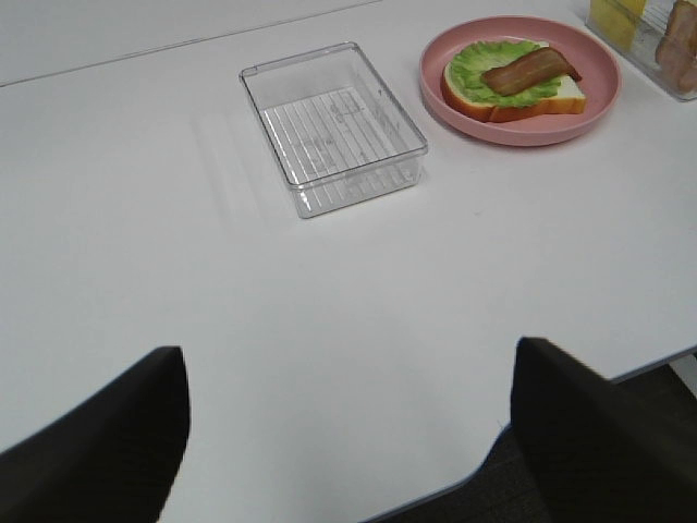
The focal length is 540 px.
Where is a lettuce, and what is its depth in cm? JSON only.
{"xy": [480, 57], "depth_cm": 60.1}
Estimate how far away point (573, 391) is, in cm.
9.3
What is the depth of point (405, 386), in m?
0.390
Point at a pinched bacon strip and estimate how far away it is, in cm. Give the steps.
Location: (542, 64)
Edges: (483, 80), (567, 62)
Span in the image = sqrt((567 - 483)**2 + (80 - 62)**2) = 86 px
True span ~ 9.1 cm
Depth = focal length * true span / span in the image = 540 * 9.1 / 86 = 57.1 cm
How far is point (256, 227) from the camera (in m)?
0.492
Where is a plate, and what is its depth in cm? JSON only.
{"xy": [594, 62], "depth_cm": 59.7}
